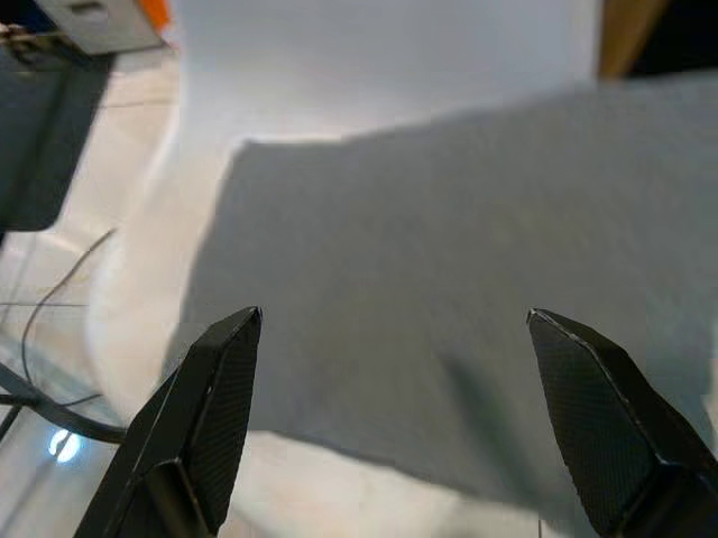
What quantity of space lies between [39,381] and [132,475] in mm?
1061

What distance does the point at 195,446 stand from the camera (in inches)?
2.74

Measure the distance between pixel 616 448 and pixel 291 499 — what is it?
33.4 centimetres

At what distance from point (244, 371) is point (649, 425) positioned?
0.235ft

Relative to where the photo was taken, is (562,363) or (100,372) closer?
(562,363)

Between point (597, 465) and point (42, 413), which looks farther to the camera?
point (42, 413)

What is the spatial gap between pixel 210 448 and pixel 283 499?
12.87 inches

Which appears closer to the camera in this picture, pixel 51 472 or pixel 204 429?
pixel 204 429

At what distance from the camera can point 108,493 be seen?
62 millimetres

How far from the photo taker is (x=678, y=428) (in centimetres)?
7.0

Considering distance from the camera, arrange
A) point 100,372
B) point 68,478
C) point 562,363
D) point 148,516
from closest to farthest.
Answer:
point 148,516 → point 562,363 → point 100,372 → point 68,478

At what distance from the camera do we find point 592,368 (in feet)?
0.275

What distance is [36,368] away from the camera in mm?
922

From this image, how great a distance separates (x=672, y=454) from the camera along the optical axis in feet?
0.216

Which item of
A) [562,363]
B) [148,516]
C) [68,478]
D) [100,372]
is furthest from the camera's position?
[68,478]

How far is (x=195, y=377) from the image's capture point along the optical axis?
0.079 metres

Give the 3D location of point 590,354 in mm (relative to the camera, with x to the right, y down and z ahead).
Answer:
(43, 17, 85)

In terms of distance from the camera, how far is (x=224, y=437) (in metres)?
0.079

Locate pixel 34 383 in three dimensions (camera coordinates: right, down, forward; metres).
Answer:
(-0.653, 0.238, 0.908)

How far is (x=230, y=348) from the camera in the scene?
8.7 cm

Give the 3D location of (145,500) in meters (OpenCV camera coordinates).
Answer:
(-0.030, 0.033, 0.063)

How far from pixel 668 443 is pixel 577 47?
12.01 inches
